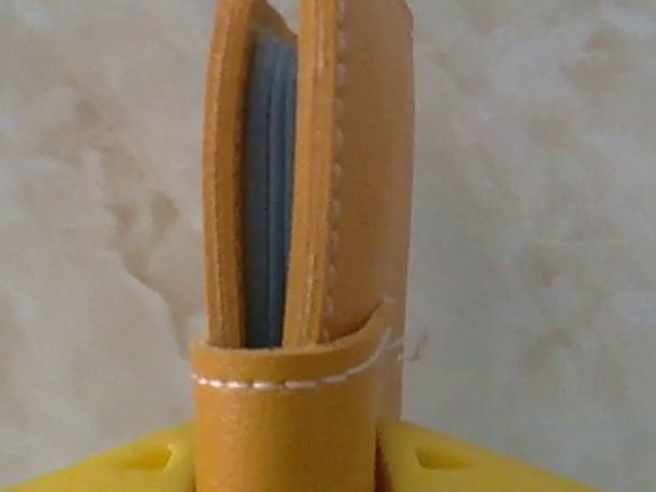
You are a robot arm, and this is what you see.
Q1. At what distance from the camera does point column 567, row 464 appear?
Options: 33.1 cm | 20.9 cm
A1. 20.9 cm

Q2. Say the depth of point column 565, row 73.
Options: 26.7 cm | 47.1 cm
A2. 26.7 cm

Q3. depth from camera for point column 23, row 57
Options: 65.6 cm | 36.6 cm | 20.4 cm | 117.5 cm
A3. 20.4 cm

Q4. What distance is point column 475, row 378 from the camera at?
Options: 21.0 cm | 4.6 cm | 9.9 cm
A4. 21.0 cm

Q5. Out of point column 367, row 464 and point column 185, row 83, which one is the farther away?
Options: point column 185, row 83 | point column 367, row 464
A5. point column 185, row 83

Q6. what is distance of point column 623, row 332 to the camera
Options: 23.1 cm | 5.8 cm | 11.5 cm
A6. 23.1 cm

